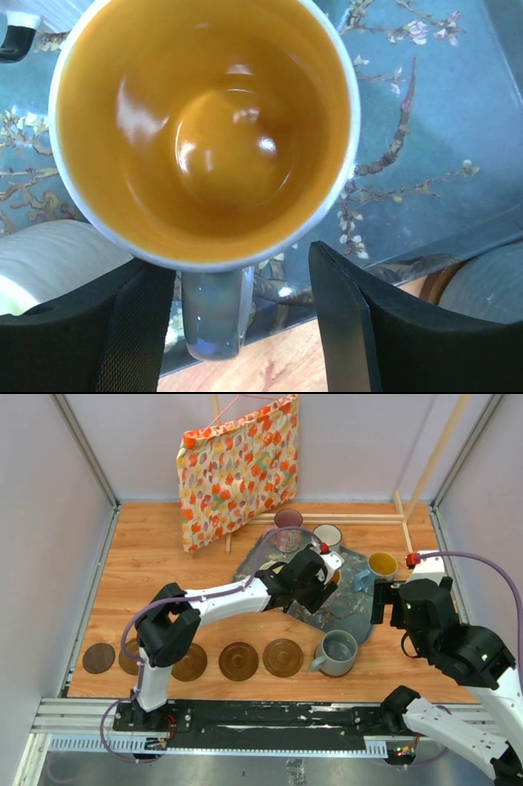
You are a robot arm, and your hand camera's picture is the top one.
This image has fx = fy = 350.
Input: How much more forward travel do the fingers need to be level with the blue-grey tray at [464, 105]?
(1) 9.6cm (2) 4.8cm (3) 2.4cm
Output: 1
